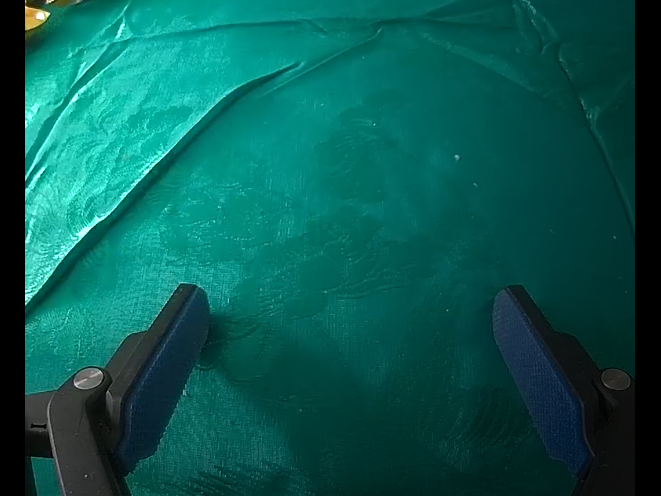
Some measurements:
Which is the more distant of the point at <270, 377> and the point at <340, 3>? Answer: the point at <340, 3>
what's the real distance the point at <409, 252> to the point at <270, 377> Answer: My estimate is 5.6 cm.
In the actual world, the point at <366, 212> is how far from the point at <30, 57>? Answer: They're about 24.1 cm apart.
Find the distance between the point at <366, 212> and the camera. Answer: I'd estimate 13.8 cm.
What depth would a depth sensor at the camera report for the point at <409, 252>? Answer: Roughly 13.0 cm from the viewpoint.
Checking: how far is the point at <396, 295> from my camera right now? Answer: It's 12.4 cm away.
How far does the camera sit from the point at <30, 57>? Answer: Close to 20.5 cm.
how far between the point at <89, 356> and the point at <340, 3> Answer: 20.5 cm
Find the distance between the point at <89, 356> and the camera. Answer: 11.7 cm from the camera.
